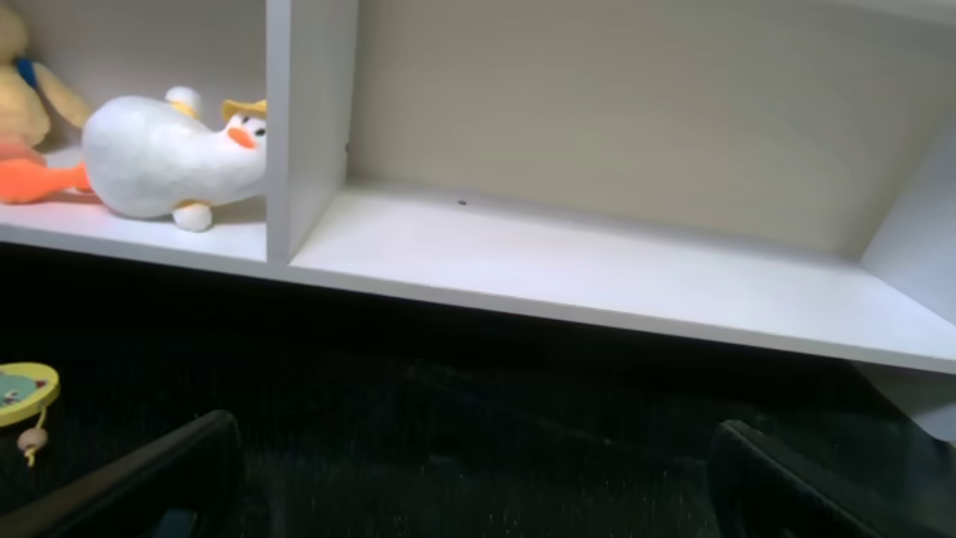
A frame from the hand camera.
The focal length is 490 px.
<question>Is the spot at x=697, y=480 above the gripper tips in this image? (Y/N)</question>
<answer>N</answer>
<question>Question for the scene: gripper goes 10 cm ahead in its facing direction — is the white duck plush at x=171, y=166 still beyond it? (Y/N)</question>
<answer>Y</answer>
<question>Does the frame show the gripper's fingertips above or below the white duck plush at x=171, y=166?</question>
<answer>below</answer>
